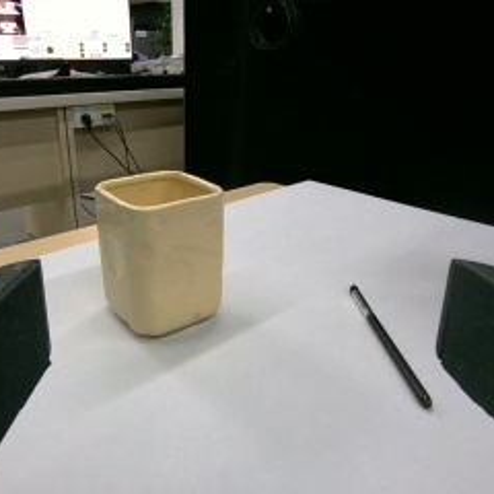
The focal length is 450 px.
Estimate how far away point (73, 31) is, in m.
1.445
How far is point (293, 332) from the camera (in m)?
0.359
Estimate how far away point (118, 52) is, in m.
1.516
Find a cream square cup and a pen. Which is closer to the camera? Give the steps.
Cream square cup: pixel (149, 276), depth ≈ 31.9 cm
Pen: pixel (375, 324), depth ≈ 36.0 cm
Depths: 31.9 < 36.0
Closer: cream square cup
